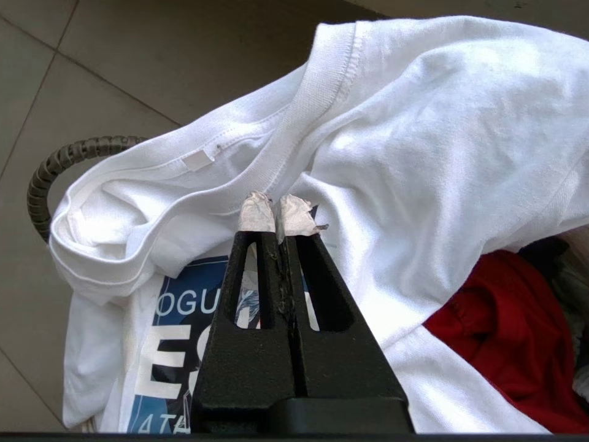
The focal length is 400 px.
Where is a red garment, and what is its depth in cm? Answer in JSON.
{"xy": [507, 331], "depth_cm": 18.8}
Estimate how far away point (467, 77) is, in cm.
16.8
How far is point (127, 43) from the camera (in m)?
0.746
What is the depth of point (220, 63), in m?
0.652
